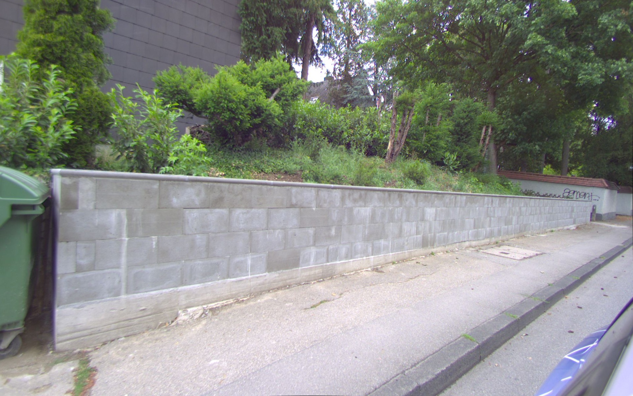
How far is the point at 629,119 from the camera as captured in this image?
20211 millimetres

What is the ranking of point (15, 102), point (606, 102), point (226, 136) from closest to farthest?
point (15, 102), point (226, 136), point (606, 102)

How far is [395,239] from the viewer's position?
5.57 m

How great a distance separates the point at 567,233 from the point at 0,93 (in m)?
14.6

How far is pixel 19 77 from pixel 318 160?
5.09 metres

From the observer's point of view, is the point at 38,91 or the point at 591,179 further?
the point at 591,179

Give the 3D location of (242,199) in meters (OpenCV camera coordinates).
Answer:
(-0.78, 0.06, 3.65)

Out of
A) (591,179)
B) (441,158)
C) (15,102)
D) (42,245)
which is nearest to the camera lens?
(42,245)

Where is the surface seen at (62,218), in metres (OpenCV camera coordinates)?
(-1.99, 0.19, 2.61)

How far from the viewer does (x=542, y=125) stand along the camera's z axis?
52.9 ft

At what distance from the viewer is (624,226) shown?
15071 millimetres

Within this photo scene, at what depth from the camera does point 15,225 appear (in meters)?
2.40

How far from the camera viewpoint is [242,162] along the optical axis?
19.1ft

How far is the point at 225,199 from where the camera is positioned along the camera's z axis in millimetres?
3518

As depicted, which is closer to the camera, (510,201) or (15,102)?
(15,102)

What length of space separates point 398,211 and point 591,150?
22291 millimetres

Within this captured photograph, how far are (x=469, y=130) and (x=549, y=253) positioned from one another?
21.6 ft

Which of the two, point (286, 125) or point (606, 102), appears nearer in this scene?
point (286, 125)

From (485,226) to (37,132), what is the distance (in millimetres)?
8670

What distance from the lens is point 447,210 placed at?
668 centimetres

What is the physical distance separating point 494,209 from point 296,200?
6434 mm

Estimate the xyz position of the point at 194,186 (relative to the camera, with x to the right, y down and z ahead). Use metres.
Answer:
(-1.18, -0.07, 3.28)

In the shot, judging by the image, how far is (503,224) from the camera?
8631 millimetres
